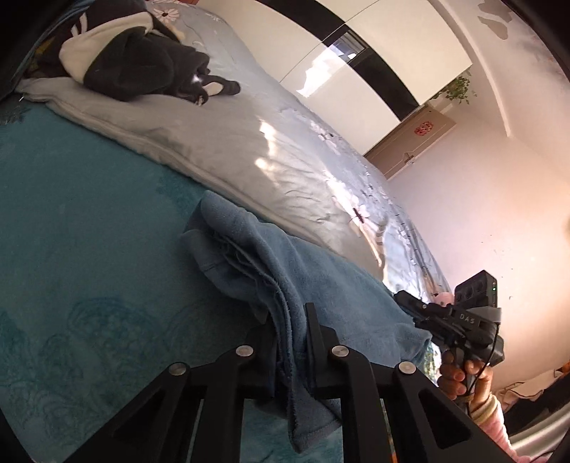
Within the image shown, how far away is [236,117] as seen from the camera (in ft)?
1.094

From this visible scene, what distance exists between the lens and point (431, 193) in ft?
7.429

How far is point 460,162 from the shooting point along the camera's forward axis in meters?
2.006

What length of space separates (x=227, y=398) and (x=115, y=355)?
0.304 ft

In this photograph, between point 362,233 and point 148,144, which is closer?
point 148,144

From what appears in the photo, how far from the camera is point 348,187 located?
1.990 ft

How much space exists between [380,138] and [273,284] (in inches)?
84.02

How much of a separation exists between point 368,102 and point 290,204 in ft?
6.015

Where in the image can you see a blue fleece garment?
[271,270]

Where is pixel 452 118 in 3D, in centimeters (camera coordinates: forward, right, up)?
(218.6, 253.7, 204.1)

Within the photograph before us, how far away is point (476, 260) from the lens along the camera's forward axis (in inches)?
62.13

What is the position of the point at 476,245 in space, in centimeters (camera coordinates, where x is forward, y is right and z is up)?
(162.7, 191.5, 4.5)

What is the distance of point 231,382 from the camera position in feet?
0.209

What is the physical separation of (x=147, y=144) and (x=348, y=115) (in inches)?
74.29

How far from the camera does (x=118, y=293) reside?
112 mm

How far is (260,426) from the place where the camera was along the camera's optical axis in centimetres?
12.8

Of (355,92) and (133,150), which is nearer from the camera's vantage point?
(133,150)

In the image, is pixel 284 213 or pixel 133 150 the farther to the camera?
pixel 284 213
